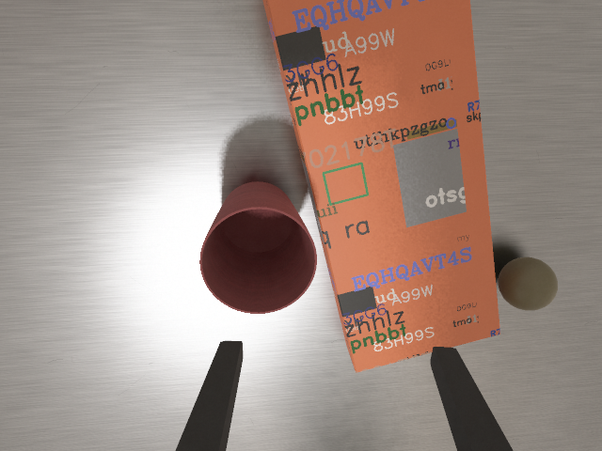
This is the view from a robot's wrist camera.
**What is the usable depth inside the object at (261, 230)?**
3 inches

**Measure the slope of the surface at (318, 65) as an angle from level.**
0 degrees

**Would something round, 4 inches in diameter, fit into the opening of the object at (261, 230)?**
no

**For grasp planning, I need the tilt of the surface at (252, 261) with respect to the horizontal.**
85 degrees

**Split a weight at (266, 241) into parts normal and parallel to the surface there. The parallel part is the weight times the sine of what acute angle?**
0 degrees

